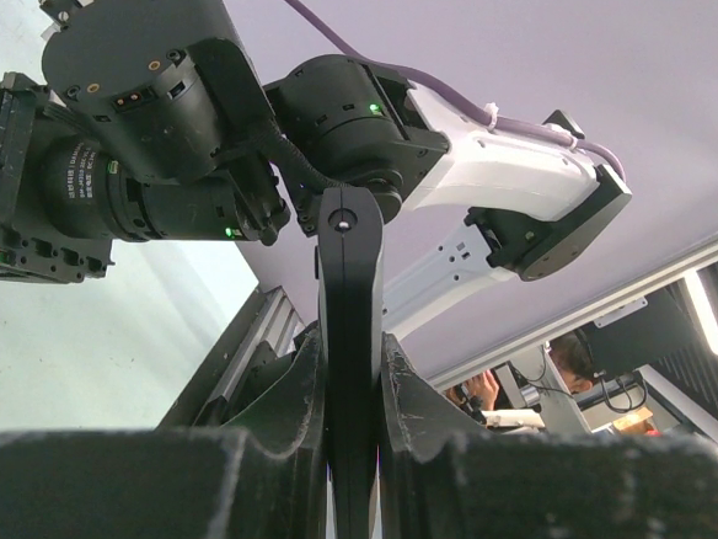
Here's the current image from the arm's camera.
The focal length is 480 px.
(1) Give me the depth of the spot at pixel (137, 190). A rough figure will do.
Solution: 234 millimetres
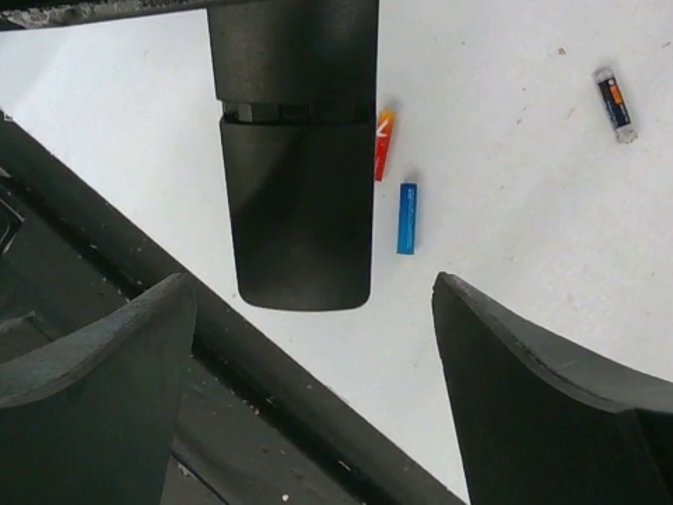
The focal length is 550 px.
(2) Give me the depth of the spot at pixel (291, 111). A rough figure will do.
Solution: 127 millimetres
